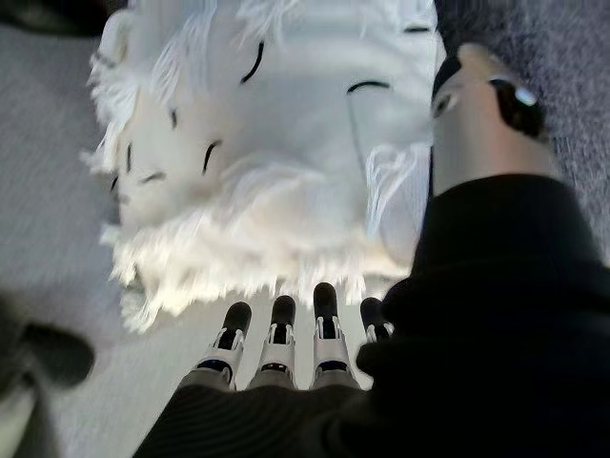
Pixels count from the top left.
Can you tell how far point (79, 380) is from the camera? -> That's 23.3 centimeters.
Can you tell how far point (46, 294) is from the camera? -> That's 23.3 centimeters.
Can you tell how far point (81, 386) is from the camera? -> That's 23.3 centimeters.
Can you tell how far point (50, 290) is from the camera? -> That's 23.5 centimeters.
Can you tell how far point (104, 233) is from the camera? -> That's 25.7 centimeters.
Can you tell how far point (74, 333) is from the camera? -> That's 23.7 centimeters.
